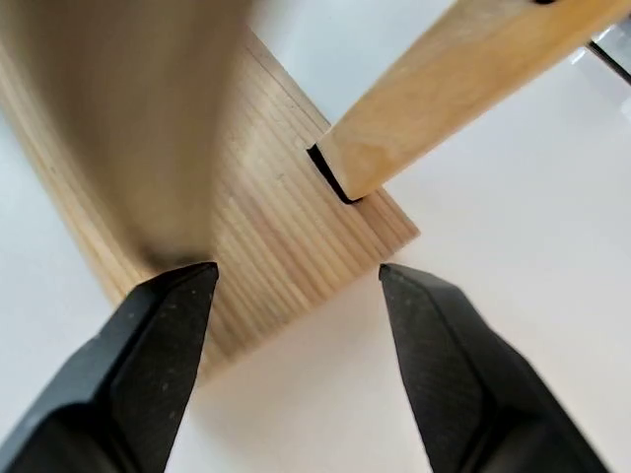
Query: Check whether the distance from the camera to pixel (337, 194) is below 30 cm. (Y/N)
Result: Y
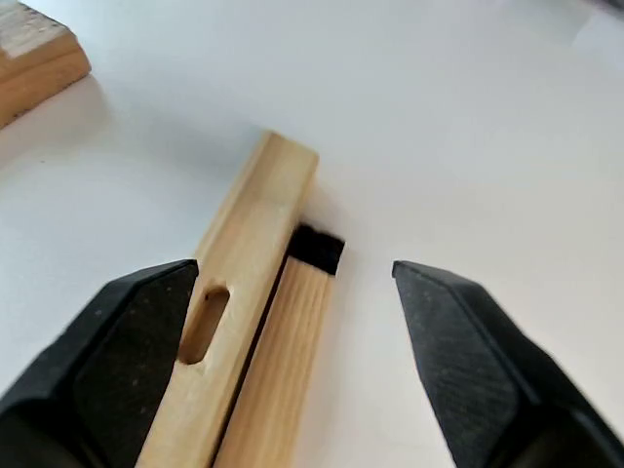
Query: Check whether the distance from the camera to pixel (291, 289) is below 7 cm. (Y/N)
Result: N
